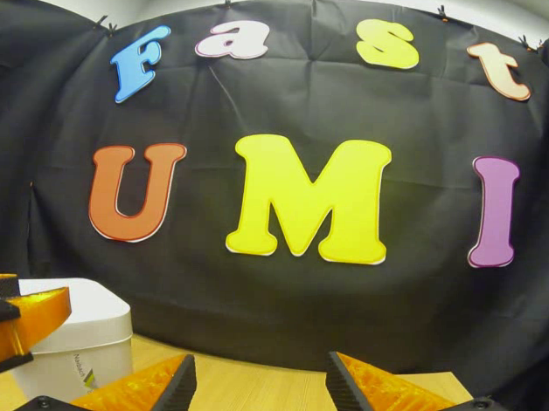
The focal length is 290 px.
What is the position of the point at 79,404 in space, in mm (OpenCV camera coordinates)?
(-78, 86, 62)

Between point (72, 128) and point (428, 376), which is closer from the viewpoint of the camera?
point (428, 376)

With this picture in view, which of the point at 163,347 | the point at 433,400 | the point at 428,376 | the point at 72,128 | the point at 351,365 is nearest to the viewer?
the point at 433,400

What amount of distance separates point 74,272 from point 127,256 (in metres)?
0.260

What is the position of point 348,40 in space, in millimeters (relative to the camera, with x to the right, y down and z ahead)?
(230, -590, 710)

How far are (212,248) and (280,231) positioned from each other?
161 mm

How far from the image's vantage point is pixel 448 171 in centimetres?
56.2

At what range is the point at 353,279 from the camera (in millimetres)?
555

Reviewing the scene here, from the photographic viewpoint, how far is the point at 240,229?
24.22 inches

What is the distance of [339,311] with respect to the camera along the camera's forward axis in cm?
55.6

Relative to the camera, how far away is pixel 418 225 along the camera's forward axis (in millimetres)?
550

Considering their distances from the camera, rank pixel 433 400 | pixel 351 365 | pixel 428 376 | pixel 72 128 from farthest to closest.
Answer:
pixel 72 128
pixel 428 376
pixel 351 365
pixel 433 400

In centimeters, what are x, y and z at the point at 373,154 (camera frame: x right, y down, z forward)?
(22.3, -13.6, 59.6)

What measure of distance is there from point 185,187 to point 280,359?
1.762 ft

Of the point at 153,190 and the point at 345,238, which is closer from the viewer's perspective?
the point at 345,238

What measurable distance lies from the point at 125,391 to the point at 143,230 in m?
0.640

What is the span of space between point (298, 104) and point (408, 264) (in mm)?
501

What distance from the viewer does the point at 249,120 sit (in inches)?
26.58

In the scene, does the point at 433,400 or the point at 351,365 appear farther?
the point at 351,365

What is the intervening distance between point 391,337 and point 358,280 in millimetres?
184

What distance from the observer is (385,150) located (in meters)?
0.595

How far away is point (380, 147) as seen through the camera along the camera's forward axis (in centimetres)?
59.8

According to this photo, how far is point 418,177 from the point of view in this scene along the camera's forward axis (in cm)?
57.1
